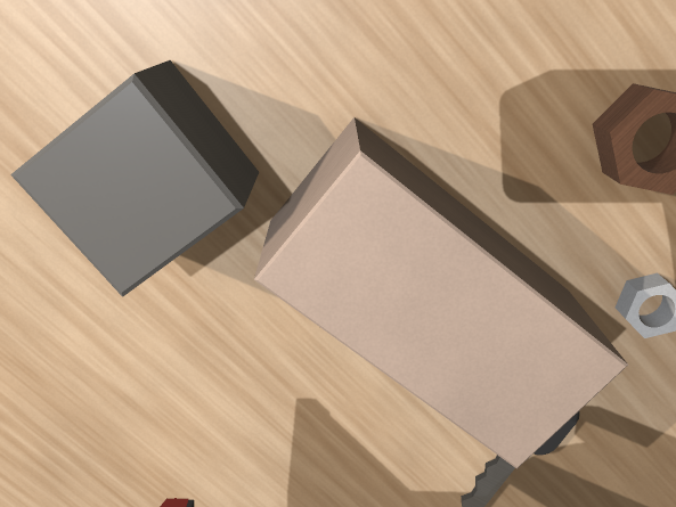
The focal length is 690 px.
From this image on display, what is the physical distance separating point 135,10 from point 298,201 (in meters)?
0.067

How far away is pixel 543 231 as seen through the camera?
0.206m

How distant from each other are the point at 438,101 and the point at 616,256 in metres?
0.072

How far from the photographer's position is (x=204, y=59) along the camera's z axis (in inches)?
7.42

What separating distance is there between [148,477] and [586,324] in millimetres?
152

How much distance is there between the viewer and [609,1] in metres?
0.184

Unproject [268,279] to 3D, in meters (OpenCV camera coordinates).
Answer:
(-0.016, 0.006, 0.160)

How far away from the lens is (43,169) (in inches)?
6.27

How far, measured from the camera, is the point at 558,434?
0.744ft

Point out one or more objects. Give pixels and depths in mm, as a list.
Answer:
- cube (140, 177): 160 mm
- nut (658, 318): 212 mm
- block (434, 297): 162 mm

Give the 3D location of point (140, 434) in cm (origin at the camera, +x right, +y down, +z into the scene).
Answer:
(-6.6, 6.0, 23.0)

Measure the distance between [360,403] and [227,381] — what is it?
4.4 centimetres

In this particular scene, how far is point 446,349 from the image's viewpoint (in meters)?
0.167

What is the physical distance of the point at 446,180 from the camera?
0.201 m

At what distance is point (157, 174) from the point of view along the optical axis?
0.160 m
